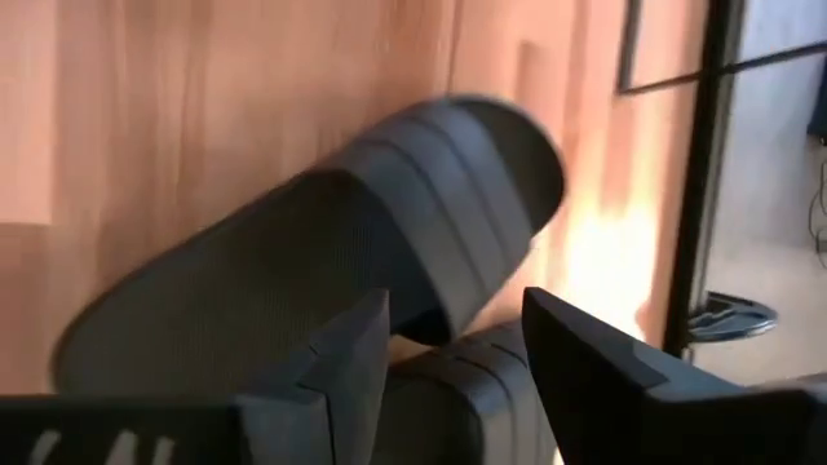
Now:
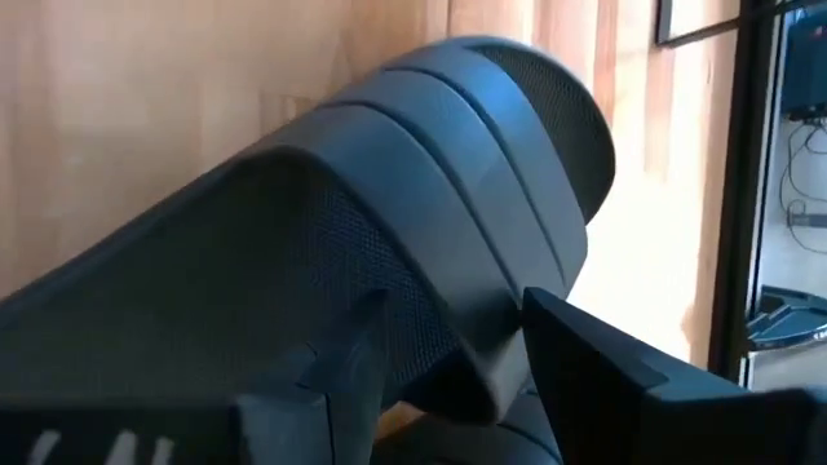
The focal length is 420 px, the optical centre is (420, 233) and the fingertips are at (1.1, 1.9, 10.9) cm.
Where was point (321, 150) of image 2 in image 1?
[361, 175]
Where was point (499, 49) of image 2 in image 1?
[481, 105]
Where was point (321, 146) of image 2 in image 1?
[361, 172]
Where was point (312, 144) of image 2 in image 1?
[355, 169]
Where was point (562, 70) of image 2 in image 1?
[527, 120]
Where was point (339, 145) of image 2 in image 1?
[372, 172]
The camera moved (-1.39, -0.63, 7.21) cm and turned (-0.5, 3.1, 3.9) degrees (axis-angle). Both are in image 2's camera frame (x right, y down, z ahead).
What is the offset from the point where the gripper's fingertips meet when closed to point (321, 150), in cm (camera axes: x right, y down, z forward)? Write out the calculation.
Same point in image 1: (361, 175)
Lens distortion: small, but there's too little parallax to triangulate reliably
Depth by eye ≈ 9.4 cm
Right of the camera = (x - centre x) · depth / focal length = (321 - 420) · 9.4 / 420 = -2.2 cm
Down from the camera = (y - centre y) · depth / focal length = (150 - 233) · 9.4 / 420 = -1.9 cm
Offset = (right, down, depth) - fingertips = (-2.2, -1.9, 9.4) - (1.1, 1.9, 10.9) = (-3.3, -3.8, -1.5) cm
Between the fingers? no
